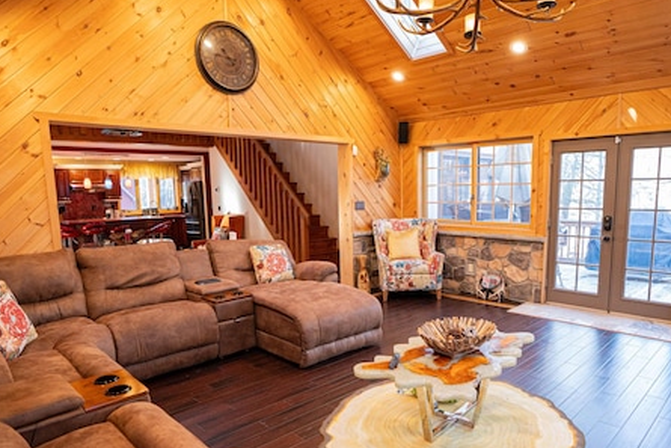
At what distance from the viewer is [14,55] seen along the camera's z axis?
12.5 ft

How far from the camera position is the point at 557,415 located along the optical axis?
2.80 meters

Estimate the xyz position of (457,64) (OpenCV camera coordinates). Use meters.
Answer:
(1.43, -1.84, 5.27)

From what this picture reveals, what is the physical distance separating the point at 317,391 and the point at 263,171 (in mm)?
5284

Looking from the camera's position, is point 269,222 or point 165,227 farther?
point 165,227

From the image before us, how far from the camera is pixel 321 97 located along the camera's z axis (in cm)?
578

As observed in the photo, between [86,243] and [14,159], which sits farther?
[86,243]

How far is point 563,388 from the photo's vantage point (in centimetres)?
320

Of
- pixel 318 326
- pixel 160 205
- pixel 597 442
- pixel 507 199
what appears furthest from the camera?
pixel 160 205

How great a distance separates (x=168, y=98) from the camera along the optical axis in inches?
180

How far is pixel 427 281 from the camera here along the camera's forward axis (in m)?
5.93

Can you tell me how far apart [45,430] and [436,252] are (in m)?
5.10

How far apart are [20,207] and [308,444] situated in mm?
3098

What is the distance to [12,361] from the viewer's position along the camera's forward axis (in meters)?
2.82

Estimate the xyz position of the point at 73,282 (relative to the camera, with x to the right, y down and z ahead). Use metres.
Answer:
(-2.12, 0.49, 3.78)

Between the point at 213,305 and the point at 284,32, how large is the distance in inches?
129

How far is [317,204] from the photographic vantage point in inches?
316

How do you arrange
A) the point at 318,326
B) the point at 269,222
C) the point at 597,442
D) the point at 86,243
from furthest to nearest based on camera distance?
the point at 86,243, the point at 269,222, the point at 318,326, the point at 597,442

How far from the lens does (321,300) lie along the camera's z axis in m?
4.02

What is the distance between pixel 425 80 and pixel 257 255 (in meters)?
3.08

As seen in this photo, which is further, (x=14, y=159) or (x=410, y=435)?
(x=14, y=159)

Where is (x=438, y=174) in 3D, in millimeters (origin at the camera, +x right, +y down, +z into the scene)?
(1554, -735, 6758)

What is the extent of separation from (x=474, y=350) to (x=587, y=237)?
11.4ft
